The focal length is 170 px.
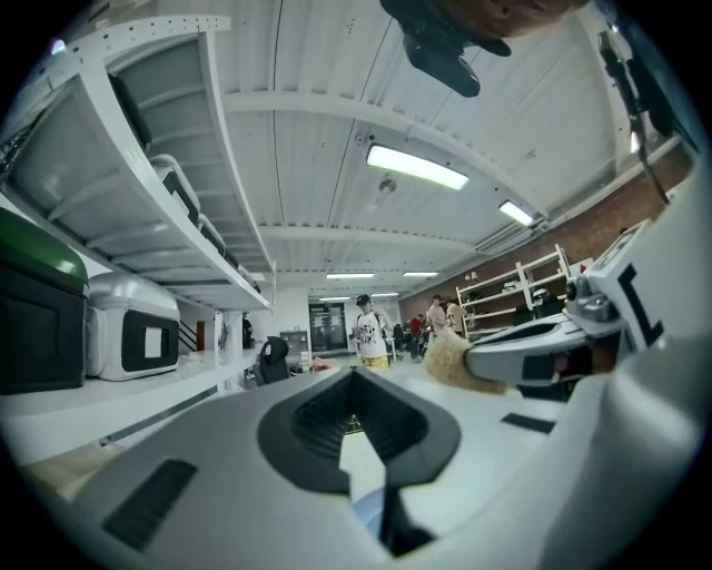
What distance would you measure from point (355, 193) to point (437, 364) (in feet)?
7.894

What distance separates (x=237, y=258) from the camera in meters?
1.369

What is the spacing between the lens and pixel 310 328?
4.881 m

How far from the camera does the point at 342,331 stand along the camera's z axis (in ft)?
17.113

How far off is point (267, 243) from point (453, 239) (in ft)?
13.378

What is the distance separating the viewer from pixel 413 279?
5.457 meters

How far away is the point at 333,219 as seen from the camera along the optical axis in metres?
2.634

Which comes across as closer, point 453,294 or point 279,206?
point 279,206

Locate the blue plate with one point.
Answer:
(373,513)

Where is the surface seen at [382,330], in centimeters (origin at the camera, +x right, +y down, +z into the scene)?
(37.0, 58.6, 222.1)

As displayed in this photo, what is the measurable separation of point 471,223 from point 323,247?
3.122 m

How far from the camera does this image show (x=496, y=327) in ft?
11.940

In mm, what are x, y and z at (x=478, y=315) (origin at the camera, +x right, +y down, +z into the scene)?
(3505, 814, 4098)

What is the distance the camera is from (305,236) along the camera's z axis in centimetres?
265.0

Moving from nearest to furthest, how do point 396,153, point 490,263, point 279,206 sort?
point 396,153 → point 279,206 → point 490,263

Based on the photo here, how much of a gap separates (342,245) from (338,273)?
766 mm

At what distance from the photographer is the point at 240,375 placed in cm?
146.1

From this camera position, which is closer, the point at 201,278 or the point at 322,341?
the point at 201,278
